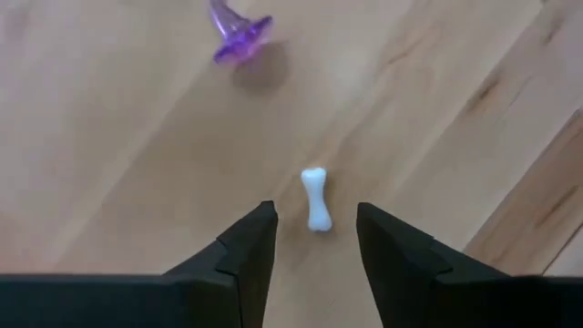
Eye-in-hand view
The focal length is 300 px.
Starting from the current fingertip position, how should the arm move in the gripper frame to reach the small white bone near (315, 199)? 0.001 m to the left, 0.003 m up and 0.009 m forward, relative to the hand.
